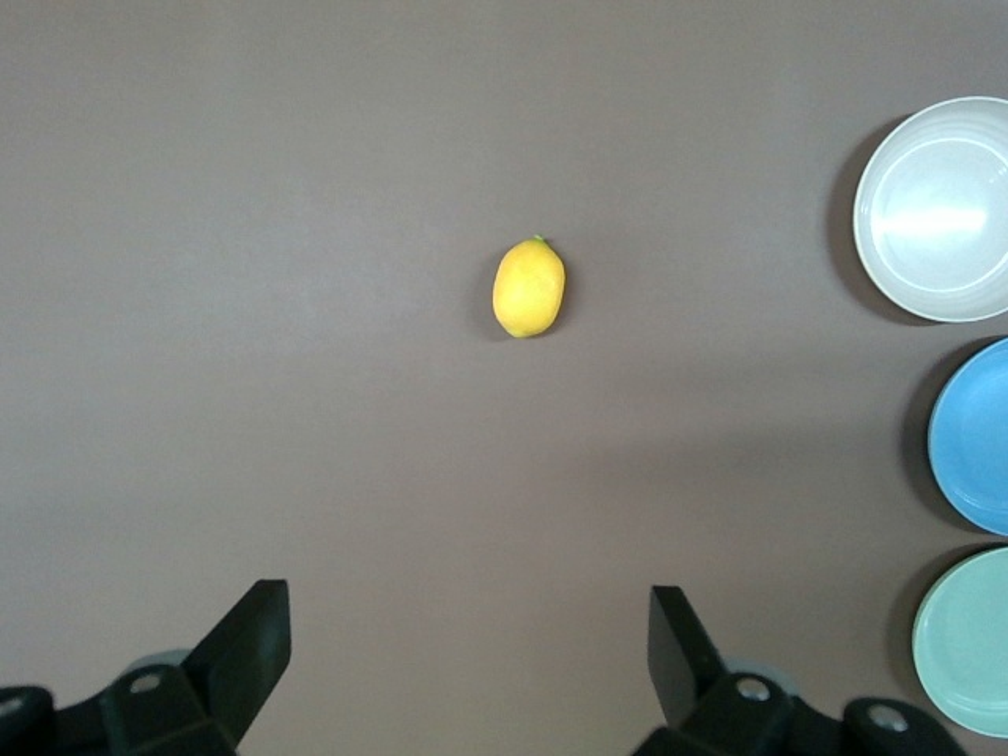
Question: How long is the lemon @ (531,287) at its longest point? Tell me briefly.
Answer: Probably 9 centimetres.

Question: depth of the lemon @ (531,287)
Tell me briefly.
Answer: I'd estimate 53 centimetres.

Question: Teleop here, how wide is the lemon @ (531,287) so I can set the jaws? Tell me briefly.
Answer: Best guess: 6 centimetres.

